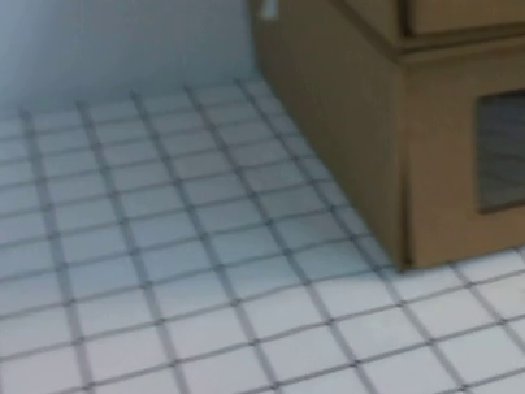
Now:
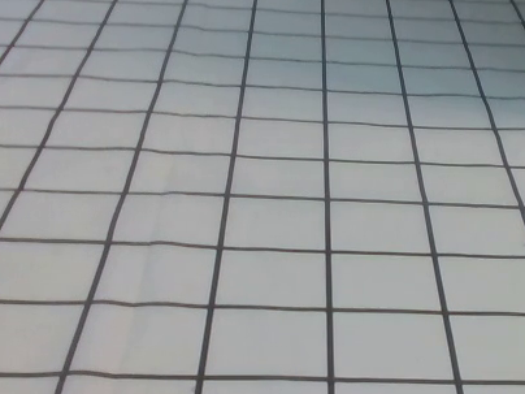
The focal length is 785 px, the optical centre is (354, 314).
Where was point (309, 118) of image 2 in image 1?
[61, 343]
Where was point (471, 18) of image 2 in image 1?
[190, 176]
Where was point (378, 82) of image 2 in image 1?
[119, 278]
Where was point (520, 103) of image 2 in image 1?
[253, 266]
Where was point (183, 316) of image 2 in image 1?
out of view
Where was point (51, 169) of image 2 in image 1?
out of view
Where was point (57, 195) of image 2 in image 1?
out of view
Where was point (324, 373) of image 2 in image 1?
out of view
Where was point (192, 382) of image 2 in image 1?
out of view
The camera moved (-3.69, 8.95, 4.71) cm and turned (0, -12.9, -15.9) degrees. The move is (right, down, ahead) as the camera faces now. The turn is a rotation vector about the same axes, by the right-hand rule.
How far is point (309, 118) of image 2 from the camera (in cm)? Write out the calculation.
Match in image 1: (61, 343)
Lens distortion: small
Corrected for the turn = (61, 343) rotated by (0, 12.9, 15.9) degrees = (251, 288)
Disparity in y = 288 - 118 = 170 px
Pixels from centre = 288 - 314 = -26 px
Depth = (focal length · move down - pixels from centre · move ahead) / disparity = (785 · 8.95 - (-26) · 4.71) / 170 = (7025.75 - (-122.46)) / 170 = 7148.21 / 170 = 42.0 cm
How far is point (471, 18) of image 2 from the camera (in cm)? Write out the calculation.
Match in image 1: (190, 176)
Lens distortion: small
Corrected for the turn = (190, 176) rotated by (0, 12.9, 15.9) degrees = (410, 163)
Disparity in y = 163 - 18 = 145 px
Pixels from centre = 163 - 314 = -151 px
Depth = (focal length · move down - pixels from centre · move ahead) / disparity = (785 · 8.95 - (-151) · 4.71) / 145 = (7025.75 - (-711.21)) / 145 = 7736.96 / 145 = 53.4 cm
